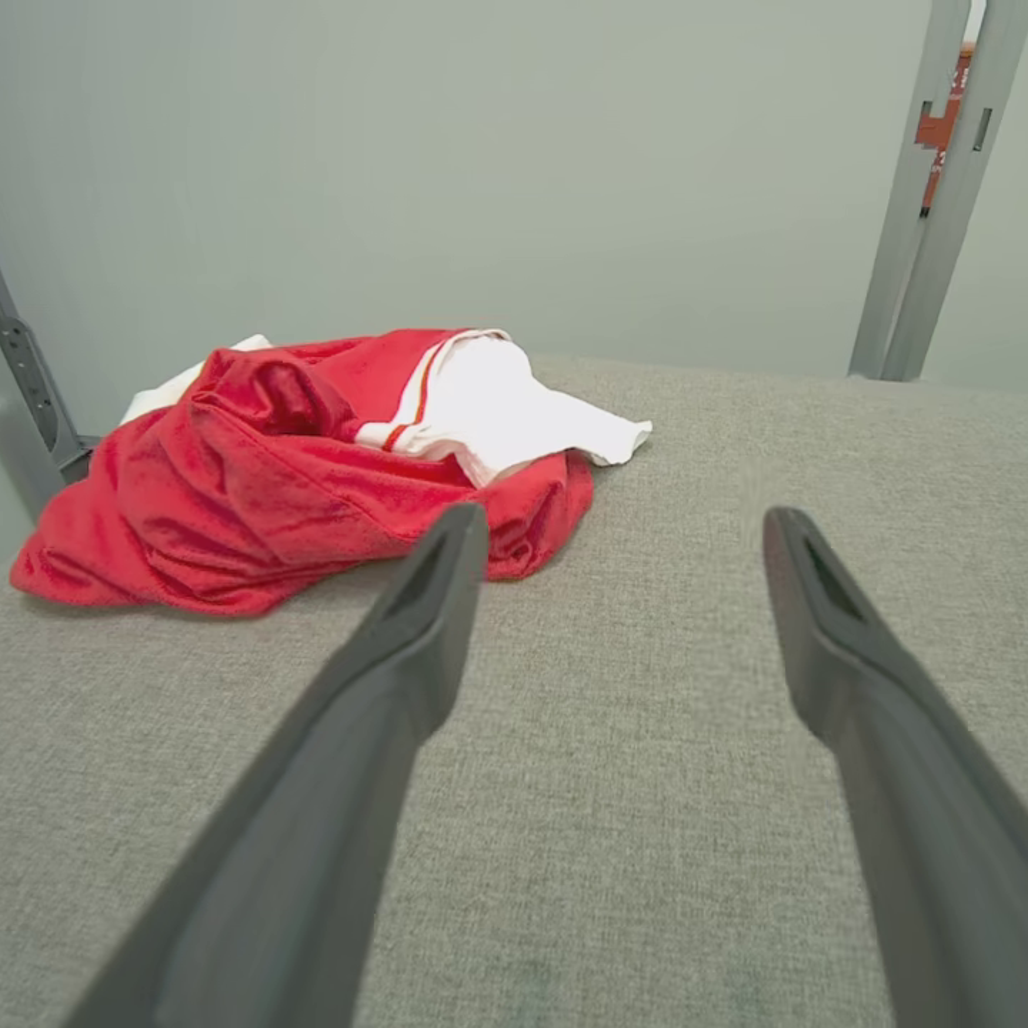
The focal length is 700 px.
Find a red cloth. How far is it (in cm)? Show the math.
Location: (232, 504)
Edges: (281, 348), (306, 585)
Apparent size = √((306 − 281)² + (585 − 348)²) = 238 px
Real size ≈ 8.4 cm
Depth = focal length × real size ÷ apparent size = 700 × 8.4 ÷ 238 = 24.7 cm
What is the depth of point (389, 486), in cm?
24.7
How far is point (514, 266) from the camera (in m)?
0.710
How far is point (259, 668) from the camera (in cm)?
23.0
